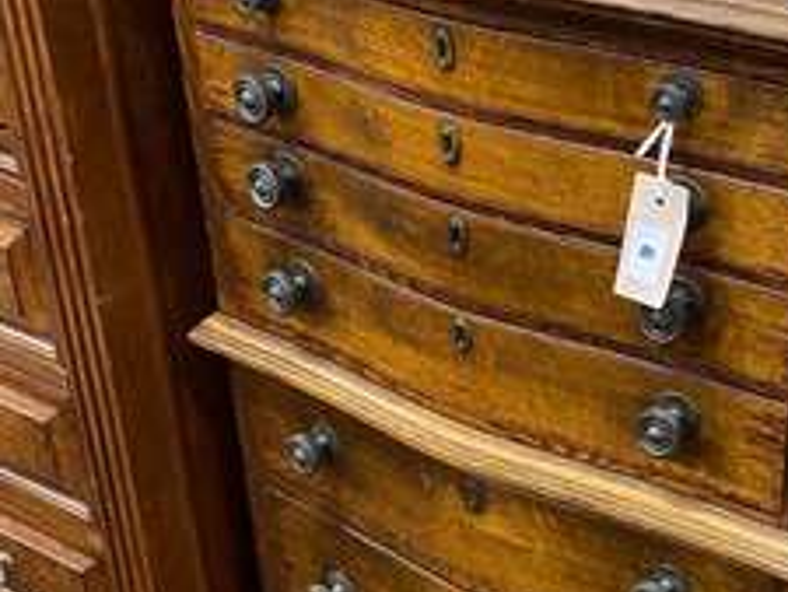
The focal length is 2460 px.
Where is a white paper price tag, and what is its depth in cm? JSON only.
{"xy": [653, 239], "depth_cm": 158.3}
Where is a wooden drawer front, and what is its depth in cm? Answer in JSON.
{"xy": [506, 64], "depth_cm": 162.7}
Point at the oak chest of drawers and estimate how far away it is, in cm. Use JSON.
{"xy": [583, 457], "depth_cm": 174.0}
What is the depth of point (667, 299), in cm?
160.4
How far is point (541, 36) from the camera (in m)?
1.600
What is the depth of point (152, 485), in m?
2.032
